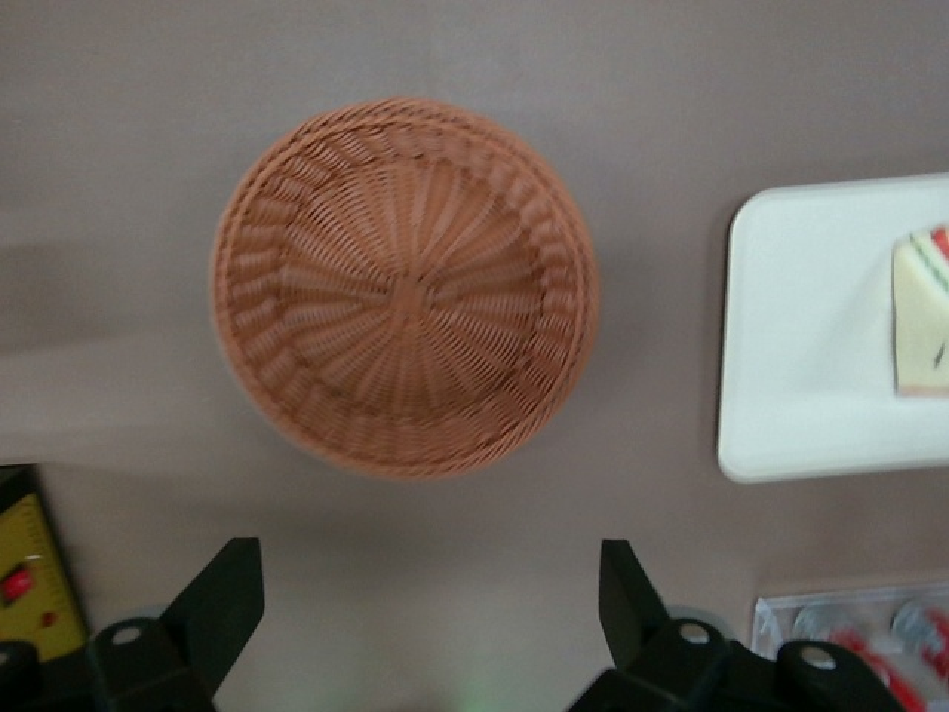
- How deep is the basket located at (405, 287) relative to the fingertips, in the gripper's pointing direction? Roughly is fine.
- 33 cm
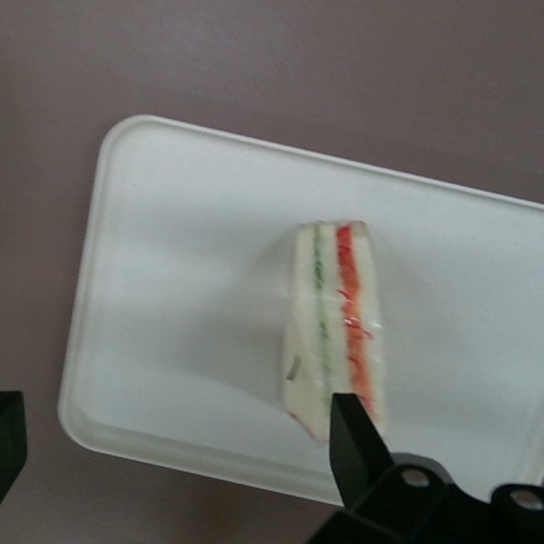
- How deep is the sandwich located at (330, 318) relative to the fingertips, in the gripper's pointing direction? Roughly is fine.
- 18 cm
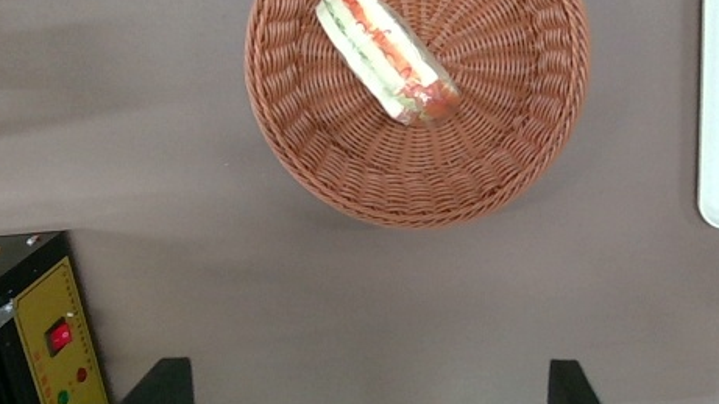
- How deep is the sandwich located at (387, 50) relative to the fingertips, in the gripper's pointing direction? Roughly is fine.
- 32 cm
